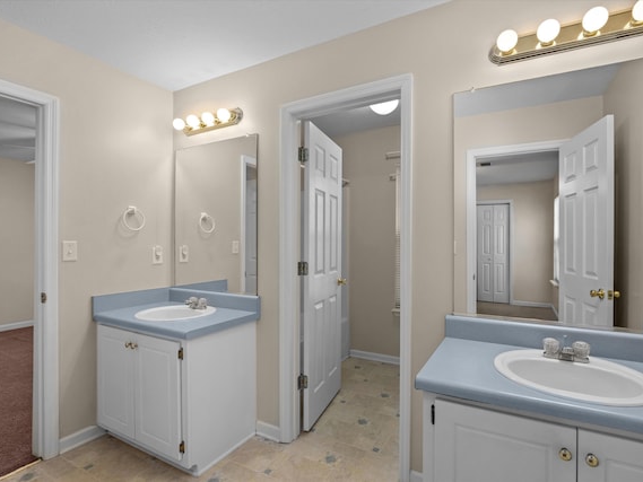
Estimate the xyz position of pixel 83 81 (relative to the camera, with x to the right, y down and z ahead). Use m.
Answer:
(-1.48, -0.99, 2.16)

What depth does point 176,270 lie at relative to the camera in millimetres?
2655

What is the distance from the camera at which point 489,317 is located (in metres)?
1.52

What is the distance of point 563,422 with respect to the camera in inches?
36.9

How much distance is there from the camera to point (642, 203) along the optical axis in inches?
49.1

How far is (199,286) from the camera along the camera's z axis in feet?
8.27

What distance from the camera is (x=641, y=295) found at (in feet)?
4.10

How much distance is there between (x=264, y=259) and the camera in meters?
2.20

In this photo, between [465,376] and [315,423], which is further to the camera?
[315,423]

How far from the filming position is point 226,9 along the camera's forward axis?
173cm

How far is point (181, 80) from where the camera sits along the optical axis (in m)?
2.48

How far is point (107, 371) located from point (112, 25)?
1.99 m

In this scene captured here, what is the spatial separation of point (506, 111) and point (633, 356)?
1125 millimetres

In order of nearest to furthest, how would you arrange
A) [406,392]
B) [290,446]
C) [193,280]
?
[406,392], [290,446], [193,280]

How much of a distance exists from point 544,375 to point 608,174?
2.79 ft

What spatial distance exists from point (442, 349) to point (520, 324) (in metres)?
0.38

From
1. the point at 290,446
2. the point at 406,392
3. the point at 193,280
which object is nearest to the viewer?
the point at 406,392

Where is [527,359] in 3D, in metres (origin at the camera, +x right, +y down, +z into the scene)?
(0.81, 0.46, 1.28)

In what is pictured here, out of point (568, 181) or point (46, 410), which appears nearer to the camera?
point (568, 181)

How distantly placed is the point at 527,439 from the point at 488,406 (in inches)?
5.0

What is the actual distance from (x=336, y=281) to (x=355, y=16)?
1767 millimetres

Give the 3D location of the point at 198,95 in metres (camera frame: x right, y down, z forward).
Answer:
(-0.90, -1.08, 2.53)

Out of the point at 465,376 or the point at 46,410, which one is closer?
the point at 465,376
